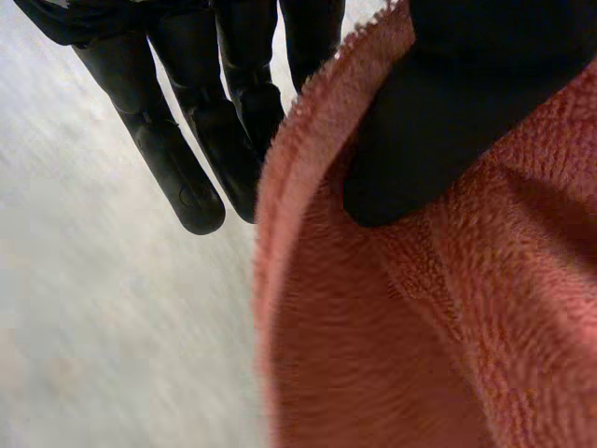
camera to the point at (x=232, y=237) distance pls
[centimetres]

59.3 cm

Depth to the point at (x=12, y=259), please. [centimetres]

48.6 cm

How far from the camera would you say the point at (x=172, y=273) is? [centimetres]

54.2 cm

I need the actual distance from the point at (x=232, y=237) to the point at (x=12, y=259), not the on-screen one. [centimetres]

29.8 cm

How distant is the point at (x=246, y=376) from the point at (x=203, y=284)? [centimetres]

14.9 cm

